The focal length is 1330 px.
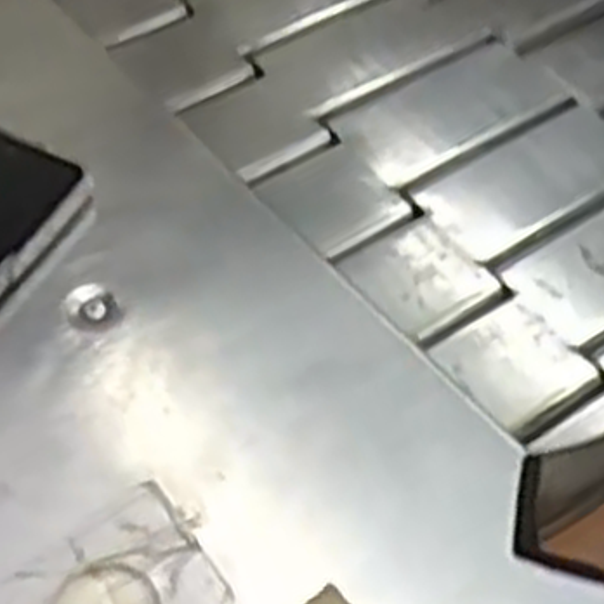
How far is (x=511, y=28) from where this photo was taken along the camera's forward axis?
2.523ft

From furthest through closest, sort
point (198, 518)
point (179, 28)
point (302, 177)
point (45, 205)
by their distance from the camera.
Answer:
point (179, 28) → point (302, 177) → point (45, 205) → point (198, 518)

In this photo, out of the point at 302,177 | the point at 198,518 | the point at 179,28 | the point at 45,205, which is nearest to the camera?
the point at 198,518

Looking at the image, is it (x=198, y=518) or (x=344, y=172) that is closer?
(x=198, y=518)

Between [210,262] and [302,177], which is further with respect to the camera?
[302,177]

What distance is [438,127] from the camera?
0.699 meters

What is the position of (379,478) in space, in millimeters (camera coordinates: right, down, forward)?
(29, 66, 499)

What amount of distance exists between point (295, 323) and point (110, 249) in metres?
0.088

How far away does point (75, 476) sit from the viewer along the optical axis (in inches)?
19.54

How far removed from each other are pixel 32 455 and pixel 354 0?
1.235 feet

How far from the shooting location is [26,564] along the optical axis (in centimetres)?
47.0

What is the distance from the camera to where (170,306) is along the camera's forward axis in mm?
556

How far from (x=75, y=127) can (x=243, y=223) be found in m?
0.099

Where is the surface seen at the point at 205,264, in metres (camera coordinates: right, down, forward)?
(-0.041, -0.016, 0.575)

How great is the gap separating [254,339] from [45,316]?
84 mm

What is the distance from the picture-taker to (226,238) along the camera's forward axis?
1.928 ft

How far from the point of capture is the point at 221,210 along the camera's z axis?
59.9cm

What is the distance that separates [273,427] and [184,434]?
0.034 meters

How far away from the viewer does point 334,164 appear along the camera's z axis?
0.682 metres

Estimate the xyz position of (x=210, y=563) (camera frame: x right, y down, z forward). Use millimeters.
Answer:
(-32, 92, 475)

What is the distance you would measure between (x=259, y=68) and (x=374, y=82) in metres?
0.063

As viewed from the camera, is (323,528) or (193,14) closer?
(323,528)

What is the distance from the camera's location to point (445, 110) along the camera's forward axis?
2.329ft
